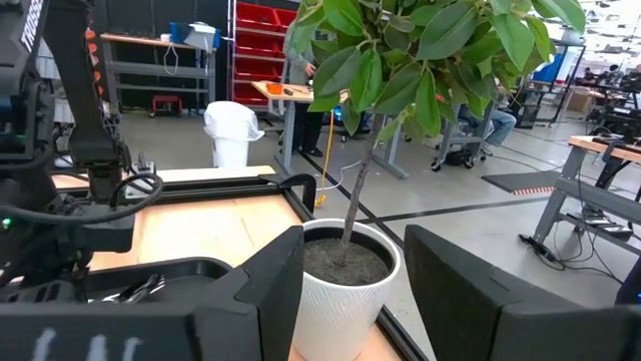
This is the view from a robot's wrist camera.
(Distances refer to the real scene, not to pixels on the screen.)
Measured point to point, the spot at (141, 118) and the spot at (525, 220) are 434.7 cm apart.
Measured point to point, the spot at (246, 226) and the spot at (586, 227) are 251.8 cm apart.
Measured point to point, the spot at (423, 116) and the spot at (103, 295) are 46.3 cm apart.
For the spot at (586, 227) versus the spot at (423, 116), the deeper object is the spot at (586, 227).
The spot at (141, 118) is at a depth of 402.8 cm.
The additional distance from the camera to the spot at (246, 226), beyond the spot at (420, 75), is 40.8 cm.
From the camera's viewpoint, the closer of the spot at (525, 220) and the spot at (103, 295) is the spot at (103, 295).
